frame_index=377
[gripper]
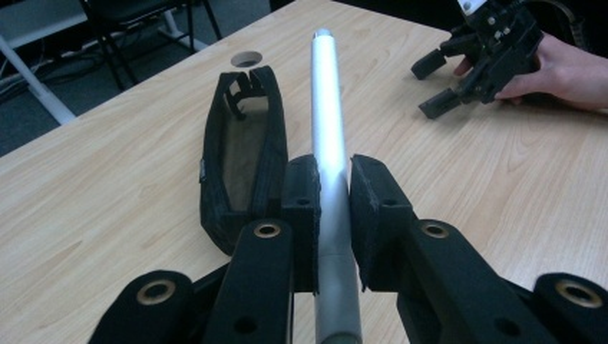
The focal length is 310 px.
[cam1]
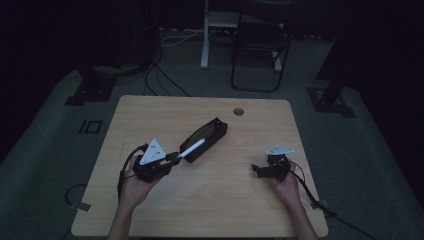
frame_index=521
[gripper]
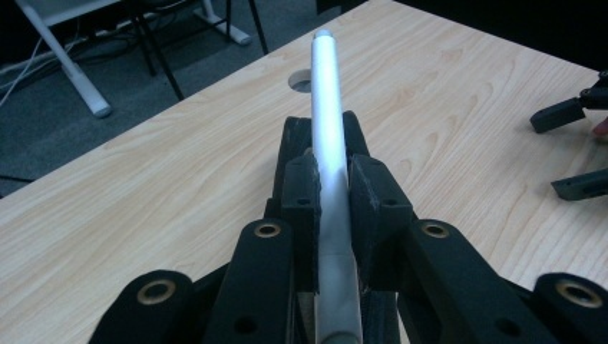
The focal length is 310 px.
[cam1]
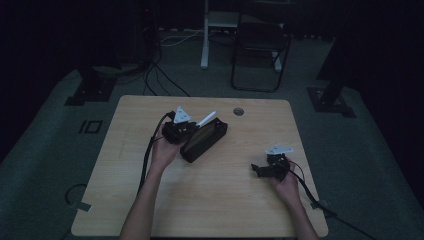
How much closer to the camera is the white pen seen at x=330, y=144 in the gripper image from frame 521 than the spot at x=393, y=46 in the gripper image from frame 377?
14.4 inches

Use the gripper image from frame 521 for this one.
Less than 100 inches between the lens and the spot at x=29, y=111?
Yes

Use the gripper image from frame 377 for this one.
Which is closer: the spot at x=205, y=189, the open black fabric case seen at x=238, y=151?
The spot at x=205, y=189

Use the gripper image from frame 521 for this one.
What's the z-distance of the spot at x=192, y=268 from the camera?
9.8 inches

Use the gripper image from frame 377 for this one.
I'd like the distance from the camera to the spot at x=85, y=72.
66.0 inches

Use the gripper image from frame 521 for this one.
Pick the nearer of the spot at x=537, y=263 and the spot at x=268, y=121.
The spot at x=537, y=263

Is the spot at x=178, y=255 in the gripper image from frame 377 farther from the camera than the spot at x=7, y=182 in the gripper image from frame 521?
No

